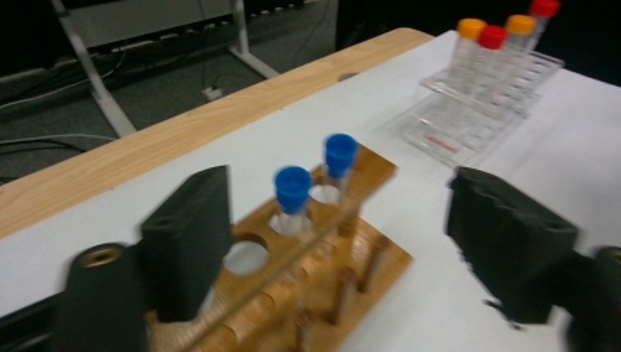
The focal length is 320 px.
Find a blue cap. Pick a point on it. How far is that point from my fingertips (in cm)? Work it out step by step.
Where the fingertips would meet: pixel (337, 197), depth ≈ 11.4 cm
Blue cap: pixel (292, 179), depth ≈ 13.8 cm
Forward = object depth - fingertip depth = 13.8 - 11.4 = 2.4 cm
Right of the fingertips ≈ -1.8 cm
Down from the fingertips ≈ -0.6 cm
Total distance = √(forward² + right² + down²) = √(2.4² + (-1.8)² + (-0.6)²) = 3.1 cm
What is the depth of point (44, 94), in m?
1.50
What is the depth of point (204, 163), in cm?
31.9
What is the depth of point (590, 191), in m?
0.31
